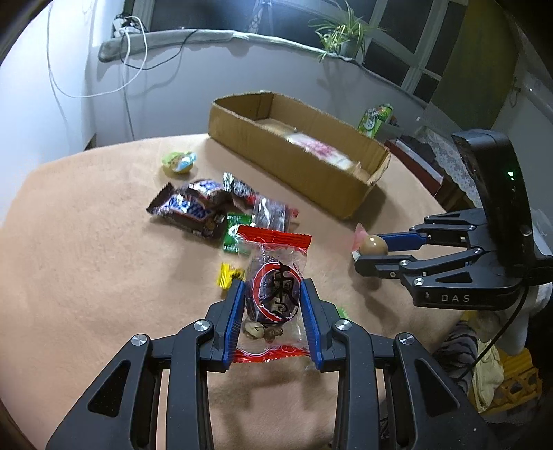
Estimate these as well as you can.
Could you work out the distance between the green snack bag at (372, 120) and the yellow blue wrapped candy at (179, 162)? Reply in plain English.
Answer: Around 89.7 centimetres.
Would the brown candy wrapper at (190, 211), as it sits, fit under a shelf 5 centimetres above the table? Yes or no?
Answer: Yes
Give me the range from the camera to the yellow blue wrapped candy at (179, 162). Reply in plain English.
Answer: Roughly 22.7 centimetres.
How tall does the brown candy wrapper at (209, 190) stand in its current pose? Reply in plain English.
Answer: Its top is 4.3 centimetres up.
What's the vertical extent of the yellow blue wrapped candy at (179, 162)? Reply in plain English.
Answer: Its top is 1.9 centimetres up.
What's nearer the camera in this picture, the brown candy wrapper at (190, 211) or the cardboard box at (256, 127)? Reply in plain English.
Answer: The brown candy wrapper is in front.
